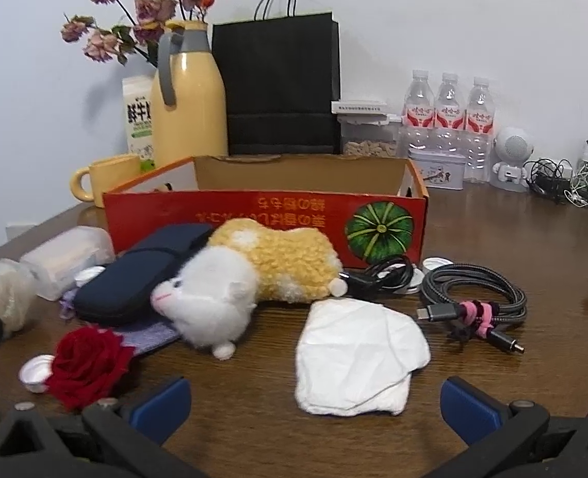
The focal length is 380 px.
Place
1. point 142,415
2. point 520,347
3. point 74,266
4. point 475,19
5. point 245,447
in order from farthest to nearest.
1. point 475,19
2. point 74,266
3. point 520,347
4. point 245,447
5. point 142,415

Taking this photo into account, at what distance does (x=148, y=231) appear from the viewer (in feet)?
1.23

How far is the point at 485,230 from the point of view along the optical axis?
0.45m

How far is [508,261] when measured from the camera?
36.0 centimetres

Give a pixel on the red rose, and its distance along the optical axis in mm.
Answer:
(87,365), 179 mm

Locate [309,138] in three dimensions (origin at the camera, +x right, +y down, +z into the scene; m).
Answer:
(0.027, -0.192, 0.711)

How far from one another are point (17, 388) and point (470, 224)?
1.695 feet

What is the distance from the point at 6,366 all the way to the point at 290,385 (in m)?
0.22

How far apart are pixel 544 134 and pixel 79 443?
90.3 cm

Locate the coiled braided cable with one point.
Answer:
(476, 298)

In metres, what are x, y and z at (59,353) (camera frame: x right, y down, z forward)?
(-0.137, 0.061, 0.185)

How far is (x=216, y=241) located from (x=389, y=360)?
14.6 cm

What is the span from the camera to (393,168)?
1.706ft

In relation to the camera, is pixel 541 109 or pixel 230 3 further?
pixel 230 3

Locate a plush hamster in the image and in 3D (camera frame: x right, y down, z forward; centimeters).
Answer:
(239, 277), at (-3.4, 2.4, 23.6)

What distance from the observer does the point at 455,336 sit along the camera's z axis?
223 millimetres

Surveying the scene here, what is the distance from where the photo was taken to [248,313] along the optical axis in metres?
0.24

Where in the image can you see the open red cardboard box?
[265, 221]

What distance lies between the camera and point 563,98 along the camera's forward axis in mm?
645

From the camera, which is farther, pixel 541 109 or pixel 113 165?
pixel 541 109

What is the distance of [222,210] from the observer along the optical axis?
13.70 inches

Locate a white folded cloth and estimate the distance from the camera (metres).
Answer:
(358,360), 0.208 metres
